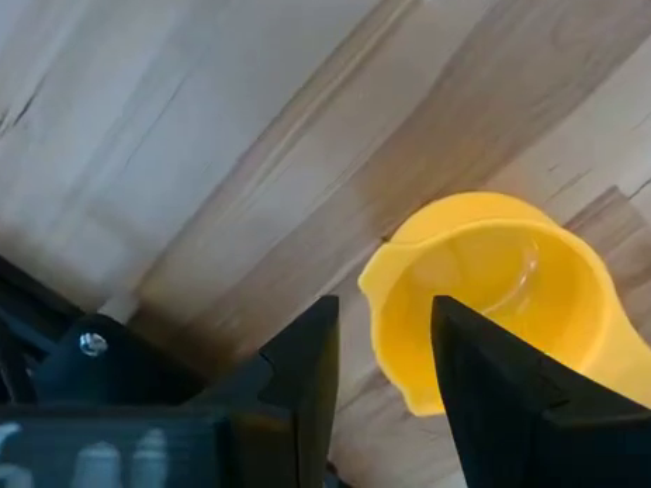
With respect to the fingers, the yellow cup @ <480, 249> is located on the right.
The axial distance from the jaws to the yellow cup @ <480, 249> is 5.5 cm.
